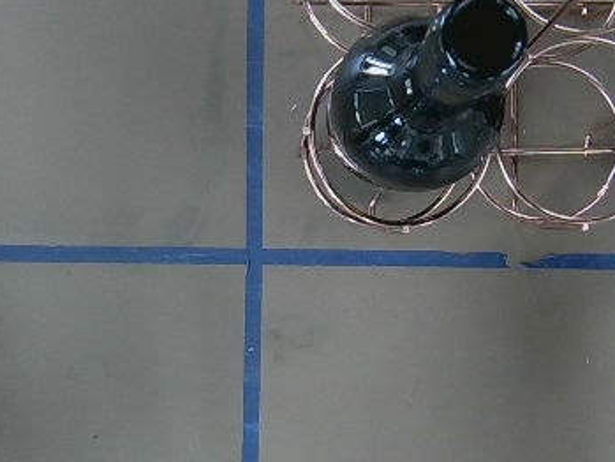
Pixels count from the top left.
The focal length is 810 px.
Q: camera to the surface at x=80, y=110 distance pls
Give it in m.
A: 0.481 meters
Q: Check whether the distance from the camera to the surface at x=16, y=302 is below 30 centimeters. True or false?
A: false
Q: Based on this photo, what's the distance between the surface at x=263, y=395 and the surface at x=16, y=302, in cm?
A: 15.5 centimeters
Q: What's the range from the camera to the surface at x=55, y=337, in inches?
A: 19.0 inches
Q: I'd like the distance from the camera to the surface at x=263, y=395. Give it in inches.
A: 19.2 inches
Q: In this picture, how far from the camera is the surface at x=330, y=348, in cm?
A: 48.8 centimeters
